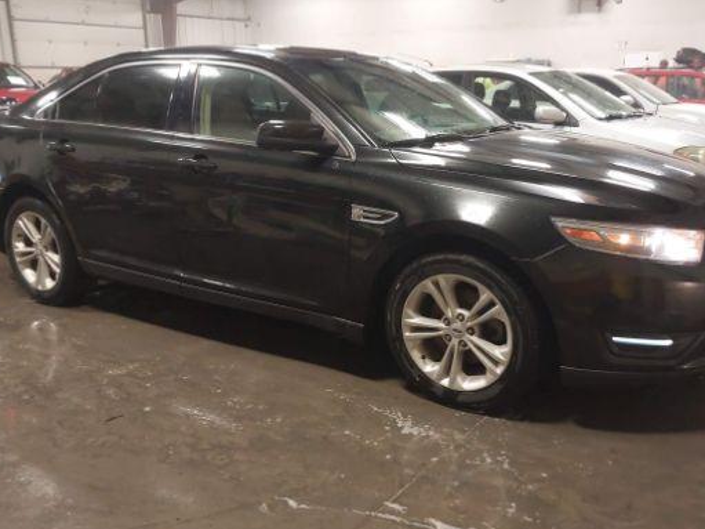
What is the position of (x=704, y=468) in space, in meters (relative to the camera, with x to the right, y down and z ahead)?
(1.28, 0.74, 2.55)

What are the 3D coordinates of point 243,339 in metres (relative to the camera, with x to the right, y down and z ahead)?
(-0.59, 0.40, 3.87)

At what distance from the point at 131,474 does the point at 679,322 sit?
6.79 ft

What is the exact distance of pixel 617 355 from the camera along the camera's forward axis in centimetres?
266

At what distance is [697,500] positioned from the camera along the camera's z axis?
2357 mm

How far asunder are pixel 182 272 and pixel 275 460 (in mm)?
1370

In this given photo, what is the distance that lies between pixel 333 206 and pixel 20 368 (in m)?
1.77

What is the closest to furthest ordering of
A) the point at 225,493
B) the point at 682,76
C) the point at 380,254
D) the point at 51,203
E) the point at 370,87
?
the point at 225,493 < the point at 380,254 < the point at 370,87 < the point at 51,203 < the point at 682,76

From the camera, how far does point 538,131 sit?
373 centimetres

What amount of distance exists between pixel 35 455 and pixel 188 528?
825 mm

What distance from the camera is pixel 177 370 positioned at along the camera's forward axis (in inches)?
137

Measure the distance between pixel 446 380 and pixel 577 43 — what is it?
16075 mm

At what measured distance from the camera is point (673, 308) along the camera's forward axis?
8.46 ft

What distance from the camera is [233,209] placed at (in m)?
3.39

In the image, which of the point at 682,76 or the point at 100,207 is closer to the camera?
the point at 100,207

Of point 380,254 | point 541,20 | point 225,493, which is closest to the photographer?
point 225,493

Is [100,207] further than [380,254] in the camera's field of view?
Yes

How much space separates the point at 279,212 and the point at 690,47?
14.8 metres

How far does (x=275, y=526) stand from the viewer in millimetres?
2279

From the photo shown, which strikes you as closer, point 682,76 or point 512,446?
point 512,446

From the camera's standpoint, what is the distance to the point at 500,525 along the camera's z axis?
7.40ft

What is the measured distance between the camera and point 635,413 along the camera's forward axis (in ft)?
9.70

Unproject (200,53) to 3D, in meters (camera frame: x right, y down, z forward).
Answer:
(-0.78, -1.09, 3.70)
